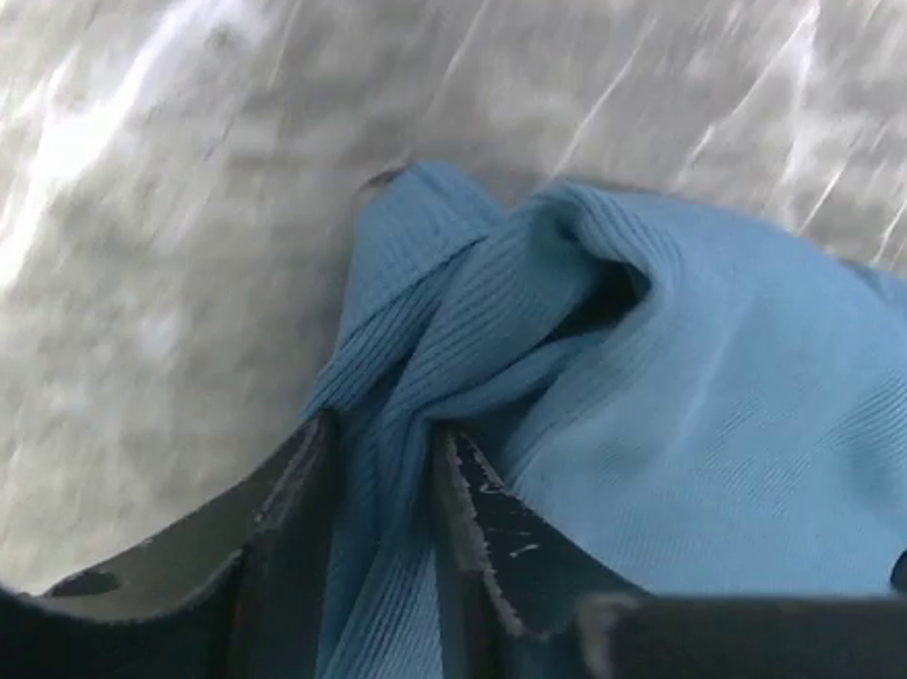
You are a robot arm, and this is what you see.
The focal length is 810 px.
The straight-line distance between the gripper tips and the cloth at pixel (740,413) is 3 inches.
